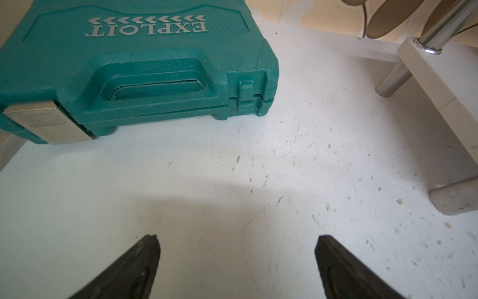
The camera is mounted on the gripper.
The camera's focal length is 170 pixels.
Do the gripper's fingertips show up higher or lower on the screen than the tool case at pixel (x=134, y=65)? Lower.
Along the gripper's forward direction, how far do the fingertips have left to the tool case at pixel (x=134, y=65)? Around 10.8 centimeters.
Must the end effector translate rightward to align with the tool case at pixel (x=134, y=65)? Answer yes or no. No.
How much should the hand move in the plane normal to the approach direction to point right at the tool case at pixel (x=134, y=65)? Left: 9.5 centimeters, up: 8.3 centimeters.
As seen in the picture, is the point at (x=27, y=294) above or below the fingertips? Below.
